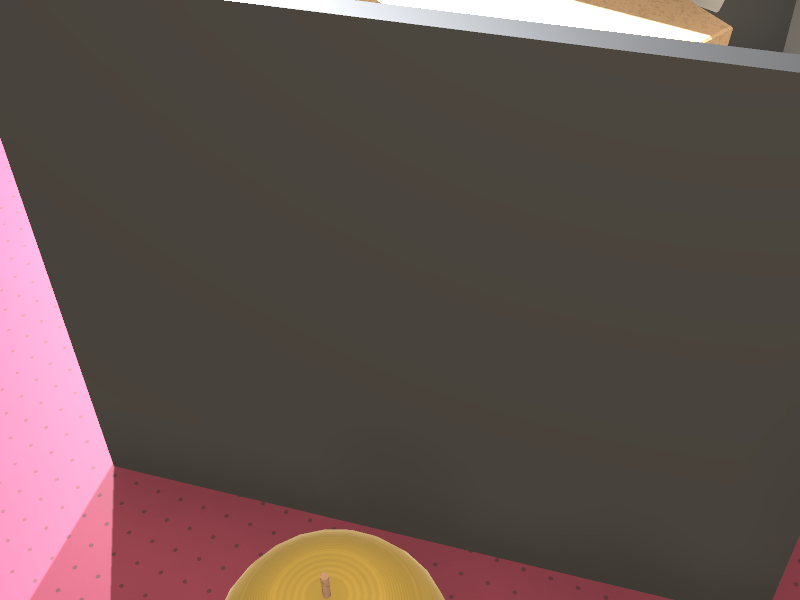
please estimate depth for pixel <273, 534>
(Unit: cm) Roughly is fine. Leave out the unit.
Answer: 41
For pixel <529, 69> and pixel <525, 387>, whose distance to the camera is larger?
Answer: pixel <525, 387>
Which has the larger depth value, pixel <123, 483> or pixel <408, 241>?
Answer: pixel <123, 483>
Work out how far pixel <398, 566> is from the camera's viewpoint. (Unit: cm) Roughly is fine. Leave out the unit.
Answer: 32
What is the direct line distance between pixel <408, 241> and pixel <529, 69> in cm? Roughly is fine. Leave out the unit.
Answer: 7
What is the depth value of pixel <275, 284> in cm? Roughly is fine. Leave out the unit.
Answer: 33
